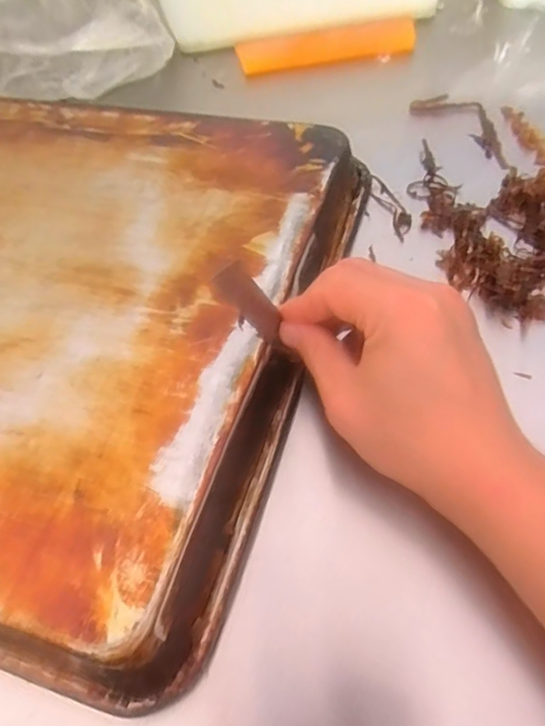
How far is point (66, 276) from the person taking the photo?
354 mm

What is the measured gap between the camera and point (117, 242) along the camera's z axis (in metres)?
0.36

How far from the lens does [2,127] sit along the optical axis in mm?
465

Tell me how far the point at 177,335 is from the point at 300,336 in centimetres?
7.1

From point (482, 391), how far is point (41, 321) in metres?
0.25

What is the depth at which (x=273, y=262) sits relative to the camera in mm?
337

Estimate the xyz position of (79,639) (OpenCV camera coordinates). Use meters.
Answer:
(-0.081, 0.116, 0.231)

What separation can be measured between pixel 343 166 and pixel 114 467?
0.26 m

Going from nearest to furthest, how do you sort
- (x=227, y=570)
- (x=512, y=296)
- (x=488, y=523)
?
(x=488, y=523) → (x=227, y=570) → (x=512, y=296)

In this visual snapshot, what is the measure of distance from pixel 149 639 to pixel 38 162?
0.36 meters

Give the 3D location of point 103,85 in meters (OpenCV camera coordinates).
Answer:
(-0.170, -0.279, 0.556)

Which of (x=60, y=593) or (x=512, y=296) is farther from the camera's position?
(x=512, y=296)

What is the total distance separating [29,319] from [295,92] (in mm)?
342

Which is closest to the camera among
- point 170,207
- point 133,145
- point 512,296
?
point 512,296

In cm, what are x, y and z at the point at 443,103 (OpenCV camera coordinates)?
(14.9, -22.6, 48.2)

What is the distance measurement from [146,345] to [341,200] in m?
0.18

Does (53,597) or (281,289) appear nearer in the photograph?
(53,597)

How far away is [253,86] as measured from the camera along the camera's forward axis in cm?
54.0

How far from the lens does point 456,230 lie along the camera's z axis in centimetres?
39.1

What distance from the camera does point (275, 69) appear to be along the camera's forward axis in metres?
0.55

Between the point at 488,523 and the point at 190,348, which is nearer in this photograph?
the point at 488,523

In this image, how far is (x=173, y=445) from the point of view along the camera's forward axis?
27.5 centimetres

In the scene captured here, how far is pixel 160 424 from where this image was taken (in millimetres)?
284
